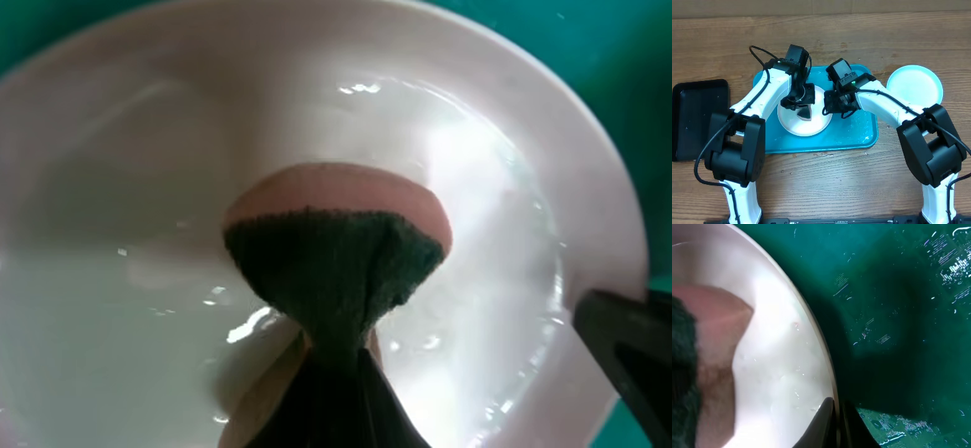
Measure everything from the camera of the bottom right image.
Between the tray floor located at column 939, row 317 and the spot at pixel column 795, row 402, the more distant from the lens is the spot at pixel column 795, row 402.
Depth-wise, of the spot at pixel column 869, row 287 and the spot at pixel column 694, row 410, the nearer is the spot at pixel column 869, row 287.
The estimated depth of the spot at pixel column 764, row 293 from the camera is 4 inches.
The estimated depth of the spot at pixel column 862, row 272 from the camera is 4 inches.
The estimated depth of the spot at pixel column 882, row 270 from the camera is 3 inches.
